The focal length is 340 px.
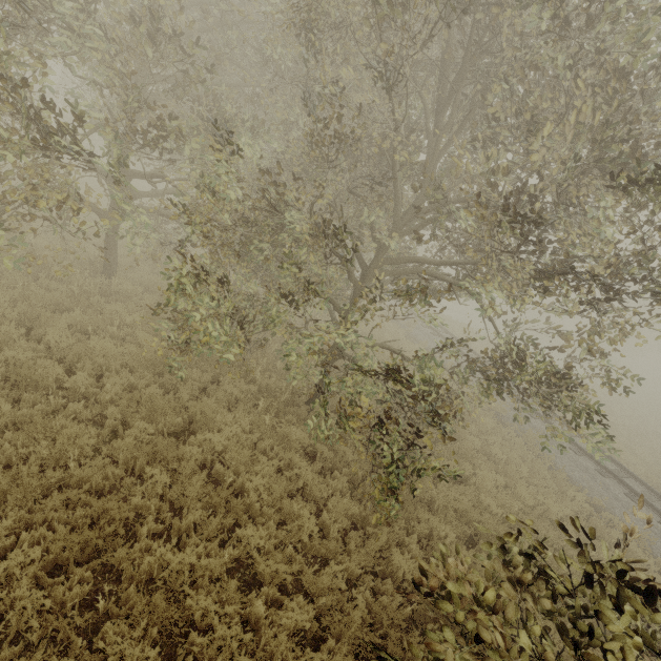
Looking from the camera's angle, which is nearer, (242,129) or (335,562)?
(335,562)

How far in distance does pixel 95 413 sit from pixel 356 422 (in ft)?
16.3

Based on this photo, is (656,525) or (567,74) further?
(656,525)

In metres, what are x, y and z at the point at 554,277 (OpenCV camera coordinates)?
(3.27, -0.77, 4.93)

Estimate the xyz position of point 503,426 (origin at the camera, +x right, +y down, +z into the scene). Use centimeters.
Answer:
(677, 374, 1319)

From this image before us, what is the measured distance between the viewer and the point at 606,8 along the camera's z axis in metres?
3.71

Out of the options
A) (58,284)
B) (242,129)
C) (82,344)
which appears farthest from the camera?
(58,284)

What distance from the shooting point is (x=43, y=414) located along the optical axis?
540 centimetres

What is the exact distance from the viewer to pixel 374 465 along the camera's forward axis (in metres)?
5.34

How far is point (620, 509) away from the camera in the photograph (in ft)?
34.7

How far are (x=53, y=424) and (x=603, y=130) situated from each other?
9219 mm

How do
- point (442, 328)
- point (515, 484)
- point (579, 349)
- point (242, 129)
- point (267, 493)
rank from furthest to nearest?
point (579, 349) → point (442, 328) → point (515, 484) → point (242, 129) → point (267, 493)

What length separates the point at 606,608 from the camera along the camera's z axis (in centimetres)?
233

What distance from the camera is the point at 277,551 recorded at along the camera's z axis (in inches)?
218

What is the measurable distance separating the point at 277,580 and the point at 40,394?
5288 mm

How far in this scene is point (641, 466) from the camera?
15391 mm

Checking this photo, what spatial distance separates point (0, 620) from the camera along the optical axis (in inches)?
143

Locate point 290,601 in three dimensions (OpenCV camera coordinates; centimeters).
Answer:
(-59, 401, 497)

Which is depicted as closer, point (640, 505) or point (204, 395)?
point (640, 505)

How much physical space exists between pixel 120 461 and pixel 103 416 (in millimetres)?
1371

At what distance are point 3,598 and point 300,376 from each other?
15.5ft

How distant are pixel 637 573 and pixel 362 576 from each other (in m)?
3.85

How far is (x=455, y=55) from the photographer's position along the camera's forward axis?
285 inches
